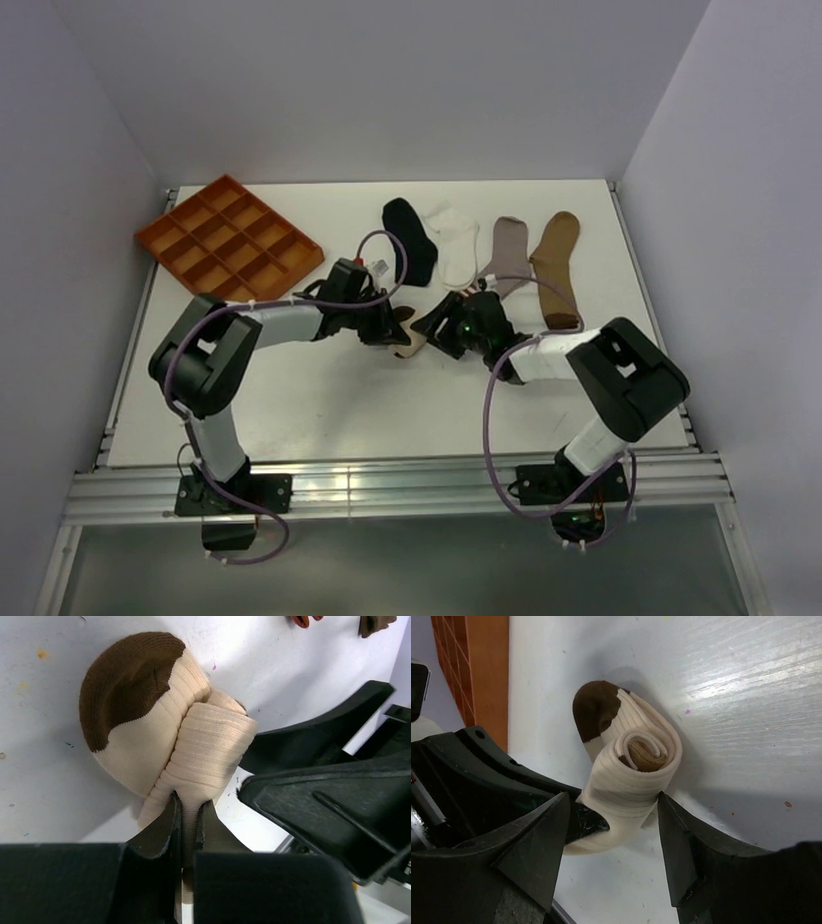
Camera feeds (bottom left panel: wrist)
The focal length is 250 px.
How far past the fingertips, in the pointing direction, is the ribbed cream sock at [192, 744]? Report lengths in millimetres. Reply in plain English.
For the fingertips to be even with the ribbed cream sock at [192, 744], the arm must advance 14 millimeters.
